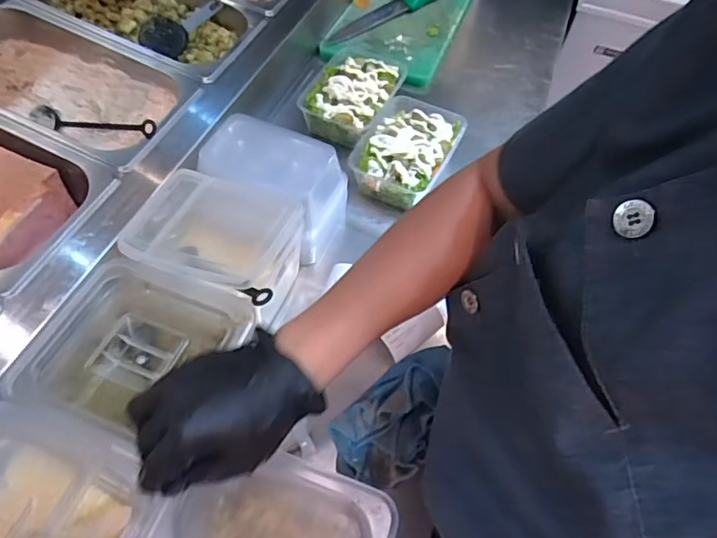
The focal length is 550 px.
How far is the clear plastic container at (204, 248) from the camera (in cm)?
59.6
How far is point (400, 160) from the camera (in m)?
0.73
